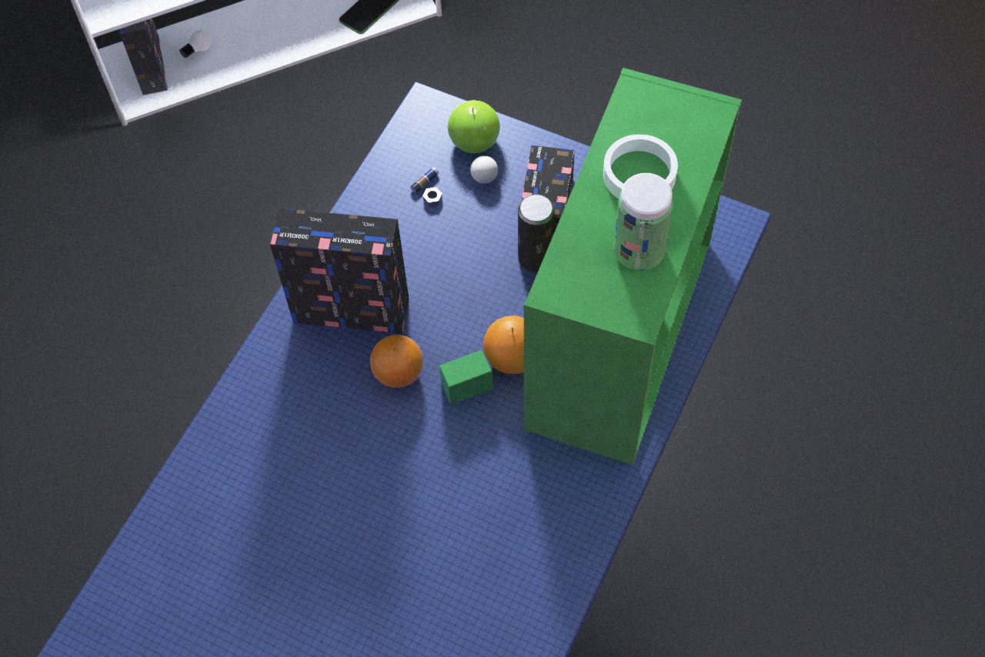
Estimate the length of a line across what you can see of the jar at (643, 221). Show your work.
Real size ≈ 6.1 cm
Edges: (616, 218), (669, 224)
Size in the image = √((669 − 616)² + (224 − 218)²) = 53 px
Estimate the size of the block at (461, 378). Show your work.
Real size ≈ 7.0 cm
Edges: (443, 385), (490, 368)
Size in the image = √((490 − 443)² + (385 − 368)²) = 50 px
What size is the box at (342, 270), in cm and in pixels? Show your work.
Real size ≈ 18.0 cm
Edges: (276, 264), (405, 277)
Size in the image = √((405 − 276)² + (277 − 264)²) = 130 px
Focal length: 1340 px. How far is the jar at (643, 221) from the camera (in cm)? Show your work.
Depth = focal length × real size ÷ size in the image = 1340 × 6.1 ÷ 53 = 154.2 cm
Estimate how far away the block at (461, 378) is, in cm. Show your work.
Depth = focal length × real size ÷ size in the image = 1340 × 7.0 ÷ 50 = 187.6 cm
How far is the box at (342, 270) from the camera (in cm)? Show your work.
Depth = focal length × real size ÷ size in the image = 1340 × 18.0 ÷ 130 = 185.5 cm
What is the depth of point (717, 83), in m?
3.160
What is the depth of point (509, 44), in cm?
323.3
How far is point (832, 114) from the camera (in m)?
3.108
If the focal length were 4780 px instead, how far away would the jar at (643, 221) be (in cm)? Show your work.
Depth = focal length × real size ÷ size in the image = 4780 × 6.1 ÷ 53 = 550.2 cm
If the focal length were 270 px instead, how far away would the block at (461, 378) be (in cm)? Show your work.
Depth = focal length × real size ÷ size in the image = 270 × 7.0 ÷ 50 = 37.8 cm
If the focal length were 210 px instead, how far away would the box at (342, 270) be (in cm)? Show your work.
Depth = focal length × real size ÷ size in the image = 210 × 18.0 ÷ 130 = 29.1 cm
